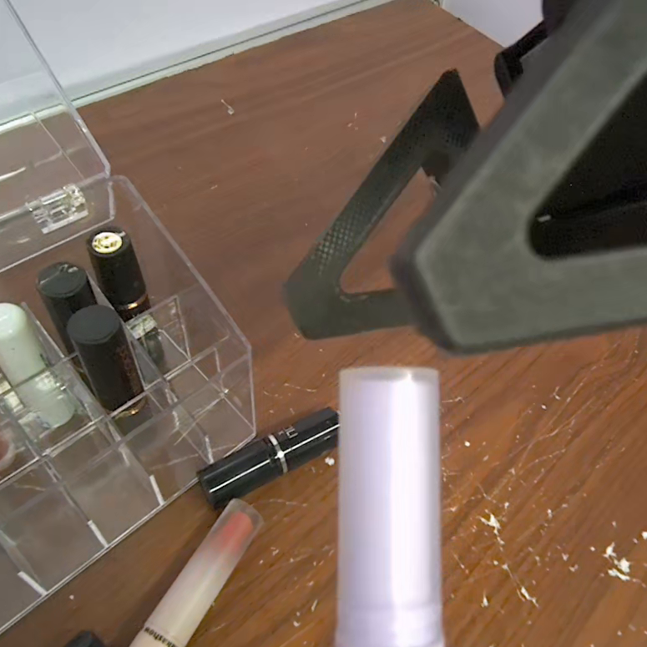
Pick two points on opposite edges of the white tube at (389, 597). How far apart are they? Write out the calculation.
Physical size ≈ 1.5 cm
Edge pixels: (338, 597), (441, 597)
Size in the image = 441 - 338 = 103 px
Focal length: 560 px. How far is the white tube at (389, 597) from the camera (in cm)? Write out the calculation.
Depth = focal length * physical size / size in the image = 560 * 1.5 / 103 = 8.2 cm
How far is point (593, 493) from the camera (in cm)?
31.5
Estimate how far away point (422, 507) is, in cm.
8.4
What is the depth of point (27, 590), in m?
0.25
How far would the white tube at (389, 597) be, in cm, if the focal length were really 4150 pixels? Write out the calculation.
Depth = focal length * physical size / size in the image = 4150 * 1.5 / 103 = 60.4 cm
